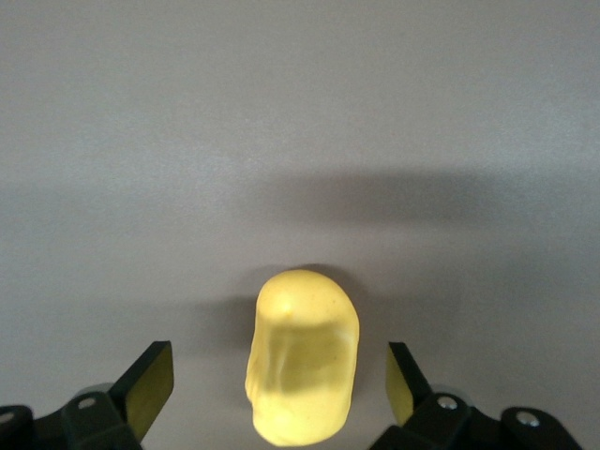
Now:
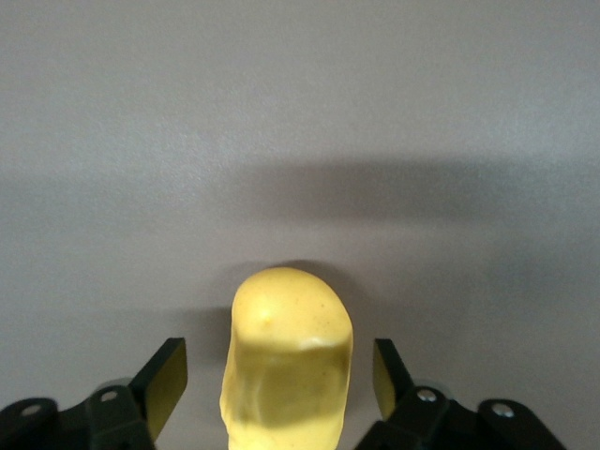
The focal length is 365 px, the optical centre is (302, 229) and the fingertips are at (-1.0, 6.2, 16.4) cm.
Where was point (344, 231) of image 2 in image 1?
[352, 238]
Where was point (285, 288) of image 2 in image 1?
[303, 286]
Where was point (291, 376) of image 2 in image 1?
[307, 360]
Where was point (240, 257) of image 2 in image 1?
[262, 261]
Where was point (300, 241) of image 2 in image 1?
[314, 247]
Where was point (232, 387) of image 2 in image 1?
[257, 370]
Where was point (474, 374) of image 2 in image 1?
[465, 365]
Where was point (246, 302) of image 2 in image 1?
[270, 298]
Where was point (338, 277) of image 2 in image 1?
[347, 278]
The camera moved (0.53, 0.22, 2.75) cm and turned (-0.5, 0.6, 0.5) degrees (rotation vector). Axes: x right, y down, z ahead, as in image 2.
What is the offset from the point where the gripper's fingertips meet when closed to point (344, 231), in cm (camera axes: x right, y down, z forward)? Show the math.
Same point in image 1: (352, 238)
Lens distortion: small
Without the rotation = (352, 238) rotated by (0.5, -0.6, -0.5) degrees = (348, 234)
Parallax in x = 348 - 344 = 4 px, too small to triangulate
Depth ≈ 17.2 cm
Right of the camera = (x - centre x) * depth / focal length = (344 - 302) * 17.2 / 365 = 2.0 cm
Down from the camera = (y - centre y) * depth / focal length = (231 - 229) * 17.2 / 365 = 0.1 cm
From the fingertips = (right, down, depth) - fingertips = (2.0, 0.1, 17.2) - (-1.0, 6.2, 16.4) = (3.0, -6.1, 0.8) cm
Between the fingers? no
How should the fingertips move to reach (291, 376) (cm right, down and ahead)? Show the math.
Same point in image 1: (307, 360)
Lens distortion: small
Without the rotation = (307, 360) rotated by (0.5, -0.6, -0.5) degrees = (304, 356)
Parallax in y = 356 - 376 = -20 px
Pixels from centre = 356 - 229 = 127 px
Depth = (focal length * move down - pixels from centre * move ahead) / parallax = (365 * 0.22 - 127 * 2.75) / (-20) = (80.3 - 349.25) / (-20) = -268.95 / (-20) = 13.4 cm
Right of the camera = (x - centre x) * depth / focal length = (291 - 302) * 13.4 / 365 = -0.4 cm
Down from the camera = (y - centre y) * depth / focal length = (376 - 229) * 13.4 / 365 = 5.4 cm
From the fingertips = (right, down, depth) - fingertips = (-0.4, 5.4, 13.4) - (-1.0, 6.2, 16.4) = (0.6, -0.8, -3.0) cm
Between the fingers? maybe
